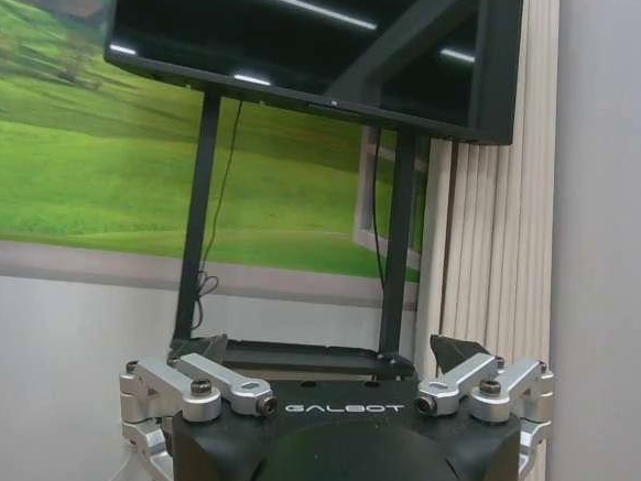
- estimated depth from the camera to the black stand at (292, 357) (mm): 953
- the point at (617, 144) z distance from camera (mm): 1095
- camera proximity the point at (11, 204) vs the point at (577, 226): point at (11, 204)
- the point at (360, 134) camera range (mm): 1240
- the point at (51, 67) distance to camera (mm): 1045
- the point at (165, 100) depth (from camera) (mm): 1111
